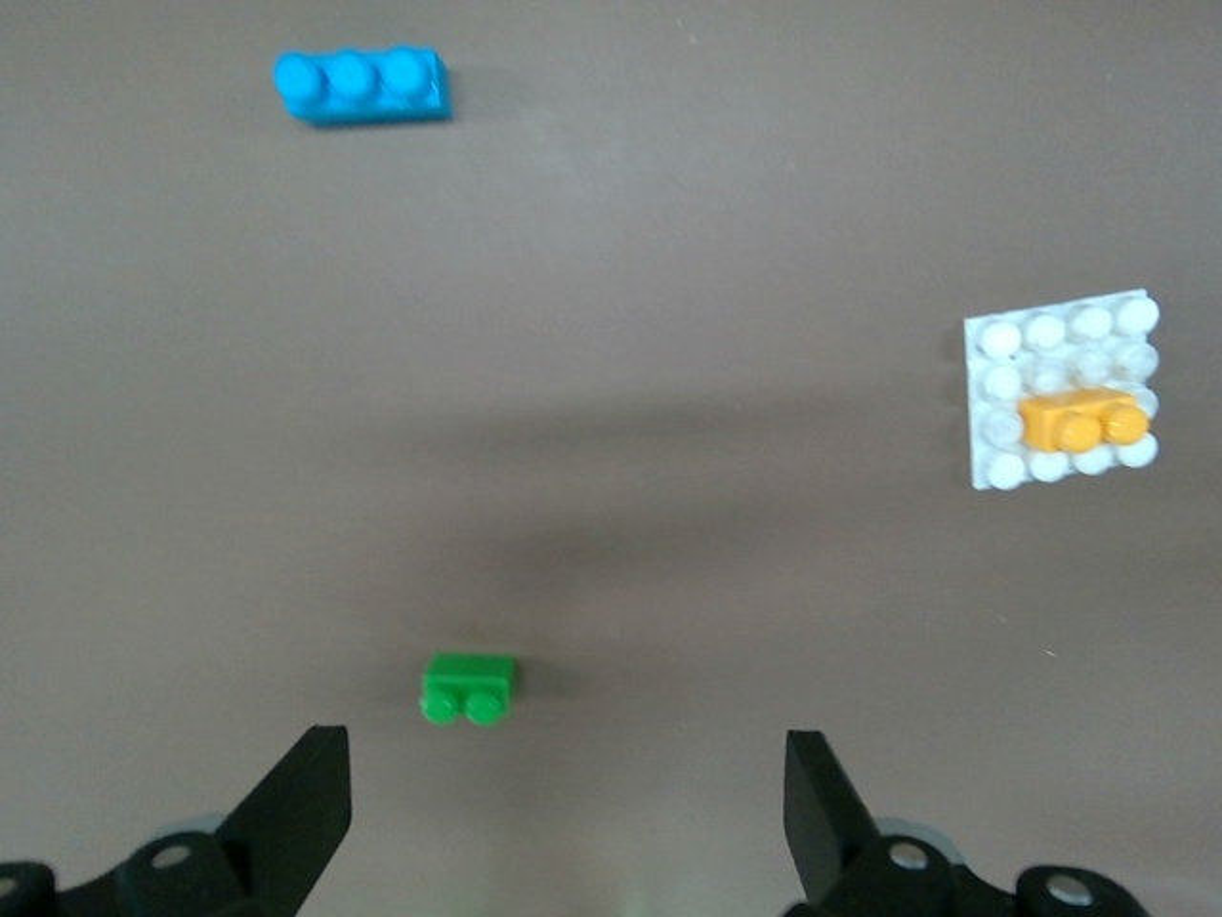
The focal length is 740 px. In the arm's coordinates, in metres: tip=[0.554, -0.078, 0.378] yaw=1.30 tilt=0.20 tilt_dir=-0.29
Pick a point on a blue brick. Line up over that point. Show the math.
Blue brick: pixel (396, 85)
Spot straight below the gripper: (603, 401)
Gap right in the image ≈ -0.118 m
Gap up in the image ≈ 0.204 m
Image right, in the arm's axes = (cos(yaw), sin(yaw)) = (cos(1.30), sin(1.30)) = (0.267, 0.964)
Image up, in the arm's axes = (-sin(yaw), cos(yaw)) = (-0.964, 0.267)
Move = gap right × image right + gap up × image up = -0.118 × (0.267, 0.964) + 0.204 × (-0.964, 0.267) = (-0.228, -0.059) m
New position = tip + move = (0.554, -0.078) + (-0.228, -0.059) = (0.326, -0.137) m
Length of the move = √((-0.228)² + (-0.059)²) = 0.236 m
Already lined up (within 0.02 m)? 0.236 ≥ 0.02, so no
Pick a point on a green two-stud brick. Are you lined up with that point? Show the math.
Green two-stud brick: pixel (468, 686)
Spot straight below the gripper: (603, 401)
Gap right in the image ≈ -0.104 m
Gap up in the image ≈ -0.202 m
Image right, in the arm's axes = (cos(yaw), sin(yaw)) = (cos(1.30), sin(1.30)) = (0.267, 0.964)
Image up, in the arm's axes = (-sin(yaw), cos(yaw)) = (-0.964, 0.267)
Move = gap right × image right + gap up × image up = -0.104 × (0.267, 0.964) + (-0.202) × (-0.964, 0.267) = (0.167, -0.154) m
New position = tip + move = (0.554, -0.078) + (0.167, -0.154) = (0.721, -0.232) m
Length of the move = √(0.167² + (-0.154)²) = 0.227 m
Lined up (within 0.02 m)? 0.227 ≥ 0.02, so no
